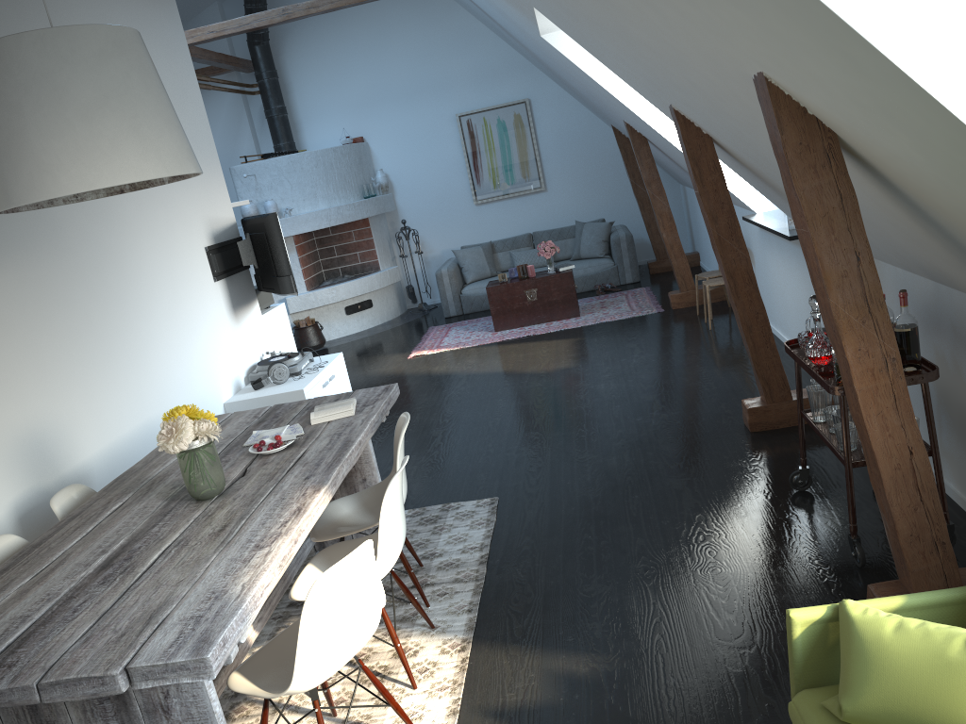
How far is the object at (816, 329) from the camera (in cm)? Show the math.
Edge pixels: (809, 298), (830, 366)
Physical size ≈ 28.8 cm
Size in pixels = √((830 − 809)² + (366 − 298)²) = 71 px
Focal length ≈ 840 px
Depth = focal length × physical size ÷ size in pixels = 840 × 28.8 ÷ 71 = 340.7 cm
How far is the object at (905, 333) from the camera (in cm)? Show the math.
Edge pixels: (899, 290), (917, 367)
Physical size ≈ 29.5 cm
Size in pixels = √((917 − 899)² + (367 − 290)²) = 79 px
Depth = focal length × physical size ÷ size in pixels = 840 × 29.5 ÷ 79 = 313.7 cm
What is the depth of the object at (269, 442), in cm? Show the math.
Edge pixels: (250, 452), (285, 442)
Physical size ≈ 15.5 cm
Size in pixels = √((285 − 250)² + (452 − 442)²) = 36 px
Depth = focal length × physical size ÷ size in pixels = 840 × 15.5 ÷ 36 = 361.7 cm
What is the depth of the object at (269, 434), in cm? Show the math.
Edge pixels: (244, 442), (295, 434)
Physical size ≈ 23.5 cm
Size in pixels = √((295 − 244)² + (442 − 434)²) = 52 px
Depth = focal length × physical size ÷ size in pixels = 840 × 23.5 ÷ 52 = 379.6 cm
